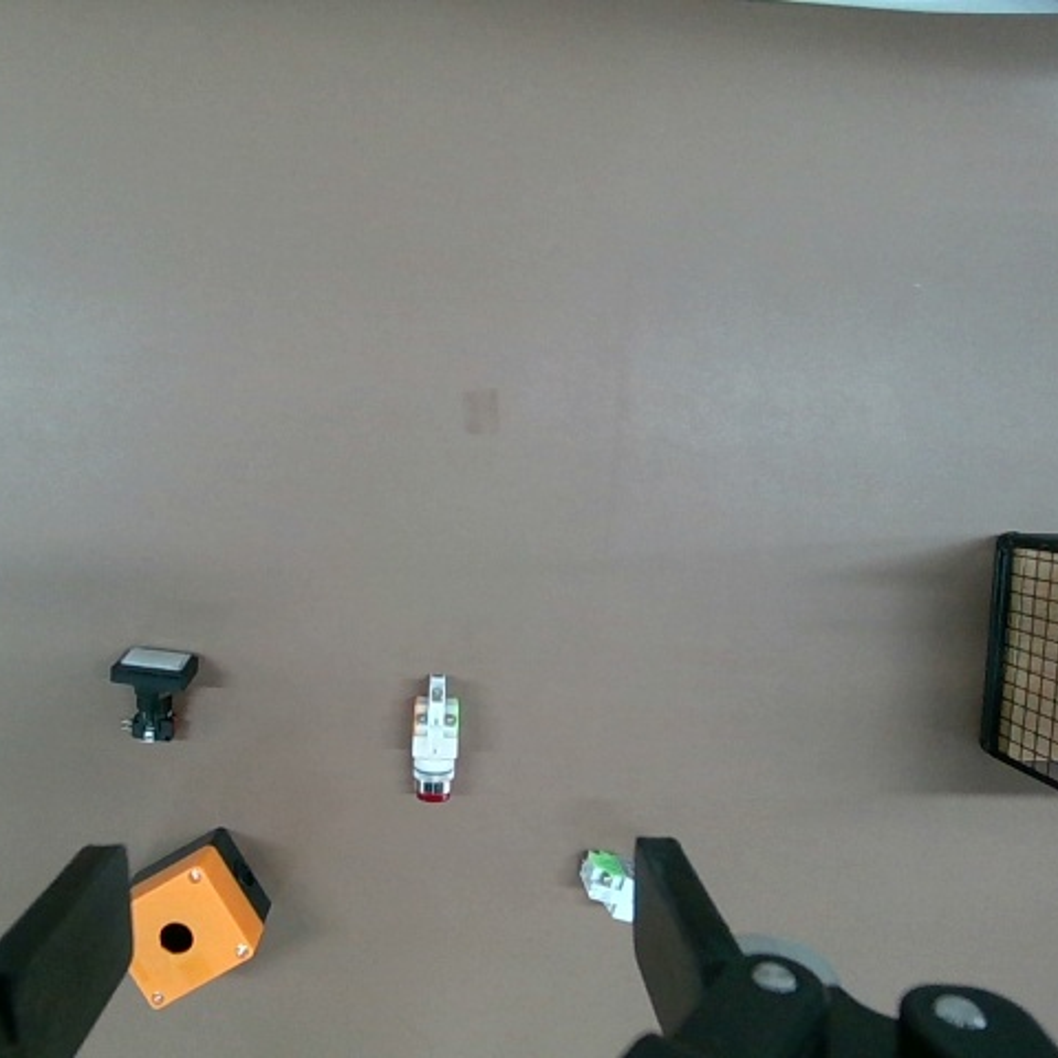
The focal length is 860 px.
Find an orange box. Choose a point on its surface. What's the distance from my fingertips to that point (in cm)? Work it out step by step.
Where the fingertips would meet: at (387, 861), depth: about 16.4 cm
Orange box: at (201, 904), depth: about 54.7 cm
Ahead = object depth - fingertip depth = 54.7 - 16.4 = 38.3 cm
Right of the fingertips: about -14.4 cm
Down from the fingertips: about 17.3 cm
Total distance = sqrt(ahead^2 + right^2 + down^2) = sqrt(38.3^2 + (-14.4)^2 + 17.3^2) = 44.4 cm
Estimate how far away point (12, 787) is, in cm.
60.5
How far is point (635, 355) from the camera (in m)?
0.579
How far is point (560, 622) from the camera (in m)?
0.596
